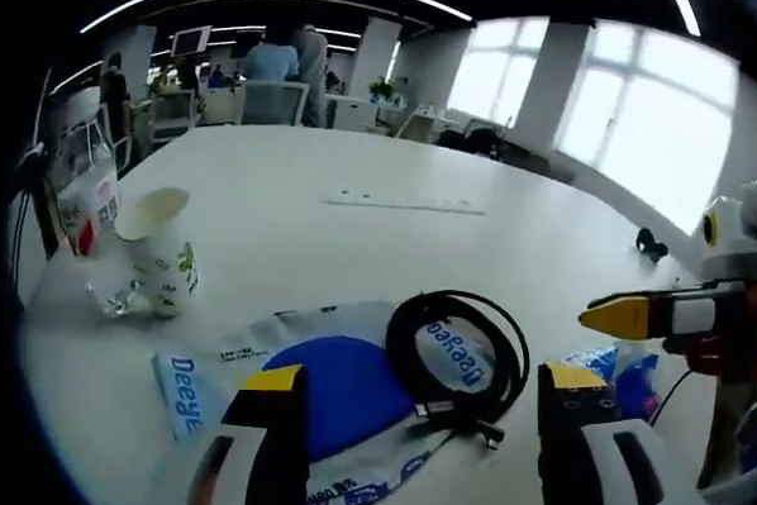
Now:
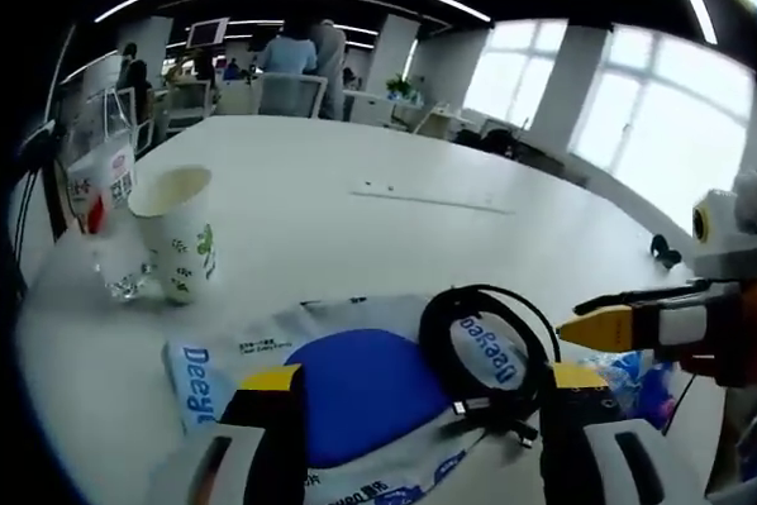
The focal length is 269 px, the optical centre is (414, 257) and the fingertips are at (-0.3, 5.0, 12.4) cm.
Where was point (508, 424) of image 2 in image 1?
[473, 426]
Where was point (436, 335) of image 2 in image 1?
[402, 341]
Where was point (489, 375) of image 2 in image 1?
[455, 378]
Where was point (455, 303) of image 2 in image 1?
[424, 308]
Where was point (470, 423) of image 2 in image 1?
[435, 425]
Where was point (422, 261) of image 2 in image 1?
[395, 267]
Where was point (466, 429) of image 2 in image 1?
[432, 431]
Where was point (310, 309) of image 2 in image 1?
[284, 319]
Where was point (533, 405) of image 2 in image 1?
[502, 407]
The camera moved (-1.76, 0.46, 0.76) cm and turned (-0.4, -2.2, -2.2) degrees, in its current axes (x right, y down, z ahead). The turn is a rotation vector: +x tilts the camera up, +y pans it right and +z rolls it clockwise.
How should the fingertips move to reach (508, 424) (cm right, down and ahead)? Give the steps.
Same point in image 1: (473, 426)
Lens distortion: too large to triangulate
Depth ≈ 13.0 cm
Right of the camera ≈ 5.5 cm
Down from the camera ≈ 9.9 cm
From the fingertips = (right, down, depth) − fingertips = (5.5, 9.9, 13.0) − (-0.3, 5.0, 12.4) = (5.8, 4.9, 0.6) cm
If I closed now, would that point be between the fingertips? no
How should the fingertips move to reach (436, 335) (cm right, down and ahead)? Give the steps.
Same point in image 1: (402, 341)
Lens distortion: small
Corrected for the turn = (402, 341) rotated by (0.4, 2.2, 2.2) degrees = (409, 339)
Disparity in x = 409 − 436 = -27 px
Pixels from centre = 409 − 414 = -5 px
Depth = (focal length × move right − pixels from centre × move ahead) / disparity = (269 × (-1.76) − (-5) × 0.76) / (-27) = (-473.44 − (-3.8)) / (-27) = -469.64 / (-27) = 17.4 cm
Right of the camera ≈ 1.5 cm
Down from the camera ≈ 5.2 cm
From the fingertips = (right, down, depth) − fingertips = (1.5, 5.2, 17.4) − (-0.3, 5.0, 12.4) = (1.8, 0.2, 5.0) cm
If I closed now, would that point be between the fingertips? no
